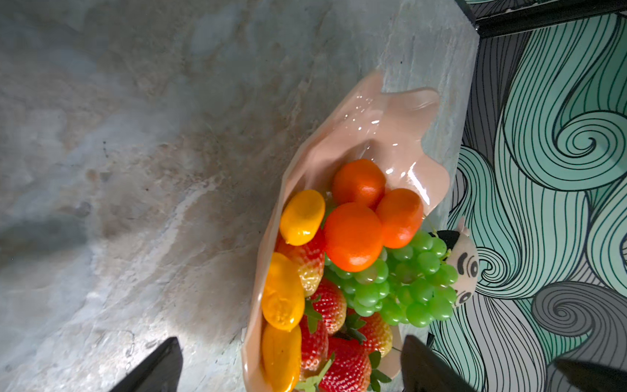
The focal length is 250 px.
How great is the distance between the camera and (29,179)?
8.3 cm

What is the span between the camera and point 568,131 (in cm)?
51.7

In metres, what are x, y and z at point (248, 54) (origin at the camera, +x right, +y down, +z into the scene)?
(-0.039, -0.077, 0.145)

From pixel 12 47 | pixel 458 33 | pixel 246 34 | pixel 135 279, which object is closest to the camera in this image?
pixel 12 47

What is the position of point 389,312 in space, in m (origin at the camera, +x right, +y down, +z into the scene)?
(0.068, 0.099, 0.228)

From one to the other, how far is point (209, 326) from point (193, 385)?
3.7 cm

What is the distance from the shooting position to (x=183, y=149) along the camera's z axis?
0.124m

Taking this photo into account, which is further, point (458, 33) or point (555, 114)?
point (555, 114)

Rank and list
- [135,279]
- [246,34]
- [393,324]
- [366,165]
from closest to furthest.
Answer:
1. [135,279]
2. [246,34]
3. [366,165]
4. [393,324]

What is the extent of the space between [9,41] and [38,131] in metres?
0.027

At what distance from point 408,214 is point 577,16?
1.866ft

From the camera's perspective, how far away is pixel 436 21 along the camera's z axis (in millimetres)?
349

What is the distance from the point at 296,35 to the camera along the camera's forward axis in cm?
17.0

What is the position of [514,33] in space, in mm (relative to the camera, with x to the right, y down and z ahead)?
(391, -298, 537)

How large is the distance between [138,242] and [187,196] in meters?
0.031

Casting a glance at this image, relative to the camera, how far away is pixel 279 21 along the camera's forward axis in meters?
0.158

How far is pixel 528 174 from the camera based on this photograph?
1.833 feet

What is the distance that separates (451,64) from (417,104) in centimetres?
30.5

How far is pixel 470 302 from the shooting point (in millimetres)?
670

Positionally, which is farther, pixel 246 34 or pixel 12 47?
pixel 246 34

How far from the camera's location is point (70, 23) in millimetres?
86

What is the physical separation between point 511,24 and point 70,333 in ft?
2.425

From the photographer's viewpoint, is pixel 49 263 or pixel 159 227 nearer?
pixel 49 263
